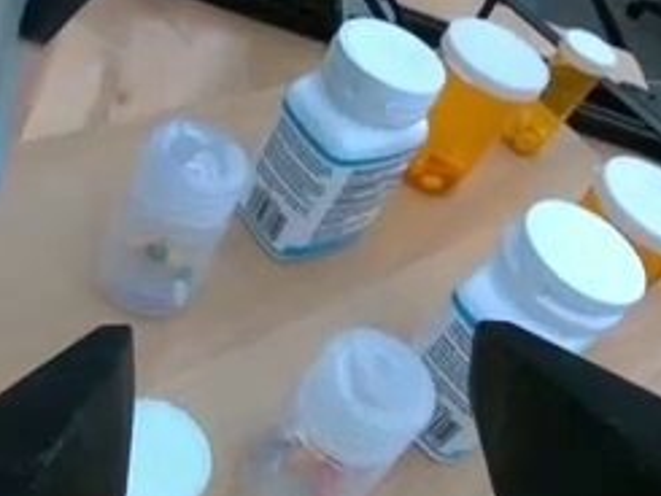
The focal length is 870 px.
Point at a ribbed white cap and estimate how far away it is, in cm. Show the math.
Position in the image: (492, 57)
Edges: (443, 34), (547, 86)
Size in the image = √((547 - 443)² + (86 - 34)²) = 116 px
Physical size ≈ 4.6 cm
Distance = focal length · physical size / size in the image = 870 · 4.6 / 116 = 34.5 cm
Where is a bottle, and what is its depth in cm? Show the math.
Position in the image: (349, 136)
Edges: (269, 253), (407, 34)
Size in the image = √((407 - 269)² + (253 - 34)²) = 259 px
Physical size ≈ 9.0 cm
Distance = focal length · physical size / size in the image = 870 · 9.0 / 259 = 30.2 cm
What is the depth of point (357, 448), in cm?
21.1
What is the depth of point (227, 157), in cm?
25.1
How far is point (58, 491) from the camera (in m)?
0.072
